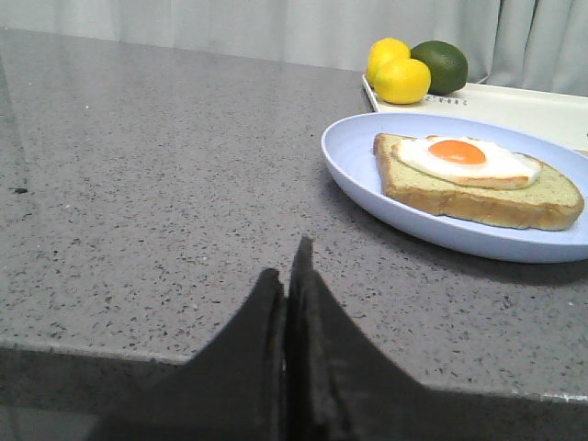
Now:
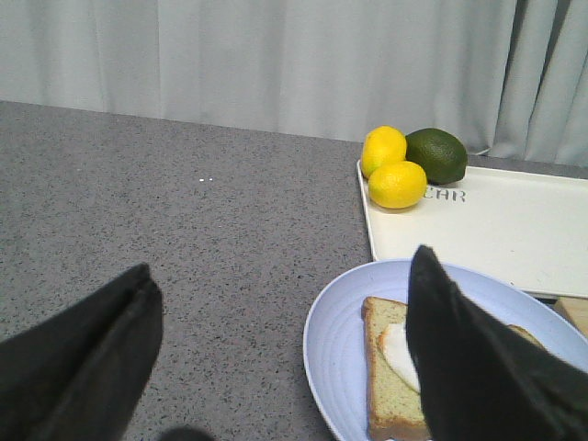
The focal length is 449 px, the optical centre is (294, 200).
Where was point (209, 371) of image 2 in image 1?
[232, 176]
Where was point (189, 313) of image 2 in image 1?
[209, 146]
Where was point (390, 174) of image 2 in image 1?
[396, 65]
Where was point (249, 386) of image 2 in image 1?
[270, 185]
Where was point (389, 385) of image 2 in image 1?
[403, 172]
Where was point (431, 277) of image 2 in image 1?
on the gripper
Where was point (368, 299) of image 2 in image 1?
[380, 134]
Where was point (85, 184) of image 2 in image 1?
[102, 77]
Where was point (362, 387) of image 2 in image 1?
[377, 188]
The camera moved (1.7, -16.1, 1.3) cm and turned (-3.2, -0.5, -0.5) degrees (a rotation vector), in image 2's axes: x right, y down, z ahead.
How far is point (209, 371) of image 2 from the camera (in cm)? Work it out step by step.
In image 1: (232, 176)
Lens distortion: small
Without the rotation = (232, 176) rotated by (3.2, 0.5, 0.5) degrees = (236, 150)
Shift in y = 150 − 371 = -221 px
Pixels from centre = 150 − 200 = -50 px
Depth = (focal length × move down − pixels from centre × move ahead) / shift = (449 × (-16.1) − (-50) × 1.3) / (-221) = (-7228.9 − (-65)) / (-221) = -7163.9 / (-221) = 32.4 cm
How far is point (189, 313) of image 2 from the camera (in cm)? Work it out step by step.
In image 1: (209, 146)
Lens distortion: small
Without the rotation = (209, 146) rotated by (3.2, 0.5, 0.5) degrees = (213, 120)
Shift in y = 120 − 313 = -193 px
Pixels from centre = 120 − 200 = -80 px
Depth = (focal length × move down − pixels from centre × move ahead) / shift = (449 × (-16.1) − (-80) × 1.3) / (-193) = (-7228.9 − (-104)) / (-193) = -7124.9 / (-193) = 36.9 cm
